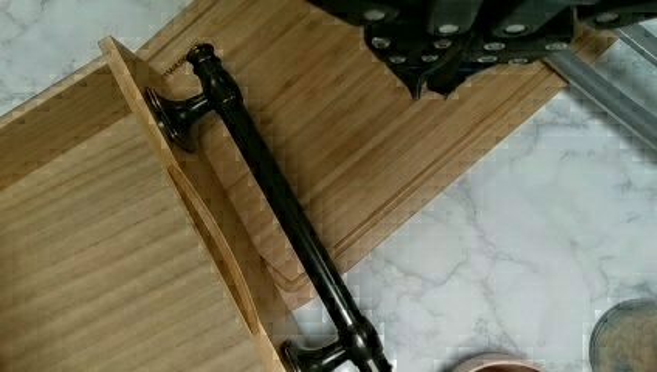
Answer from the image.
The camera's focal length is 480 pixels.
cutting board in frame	yes
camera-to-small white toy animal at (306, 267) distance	small white toy animal not visible
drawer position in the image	(76, 256)
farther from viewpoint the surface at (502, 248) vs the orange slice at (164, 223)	not visible
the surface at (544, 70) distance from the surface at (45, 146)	44.5 cm
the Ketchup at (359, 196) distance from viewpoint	not visible
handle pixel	(281, 199)
